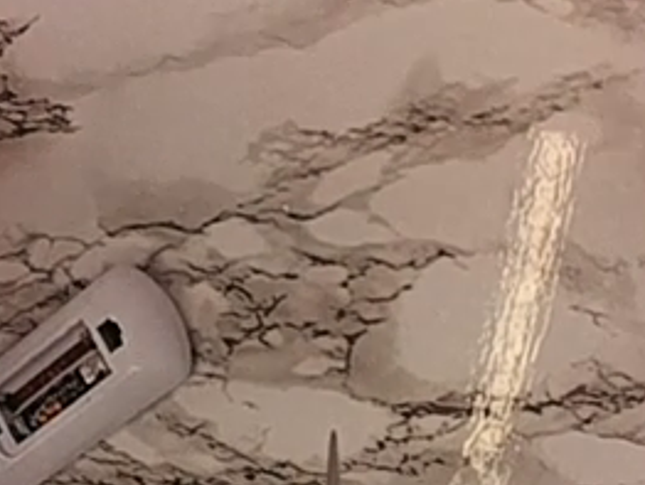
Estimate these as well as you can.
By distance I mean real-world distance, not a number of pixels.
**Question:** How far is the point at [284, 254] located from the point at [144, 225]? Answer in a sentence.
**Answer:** The distance separating the point at [284, 254] and the point at [144, 225] is roughly 2.1 inches.

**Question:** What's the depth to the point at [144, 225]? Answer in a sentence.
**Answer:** The point at [144, 225] lies at roughly 11.8 inches from the camera.

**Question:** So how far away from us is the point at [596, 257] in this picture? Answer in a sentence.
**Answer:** Seen from the camera, the point at [596, 257] lies at a depth of 10.1 inches.

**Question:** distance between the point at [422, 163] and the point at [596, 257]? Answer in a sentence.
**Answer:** distance from the point at [422, 163] to the point at [596, 257] is roughly 2.5 inches

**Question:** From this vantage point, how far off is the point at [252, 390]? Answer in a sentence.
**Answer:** Looking through the camera, the point at [252, 390] is about 10.9 inches away.

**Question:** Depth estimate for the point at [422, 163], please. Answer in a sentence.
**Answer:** From the lens, the point at [422, 163] is about 11.0 inches away.

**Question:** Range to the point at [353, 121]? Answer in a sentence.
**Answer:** The point at [353, 121] has a depth from the camera of 11.3 inches.

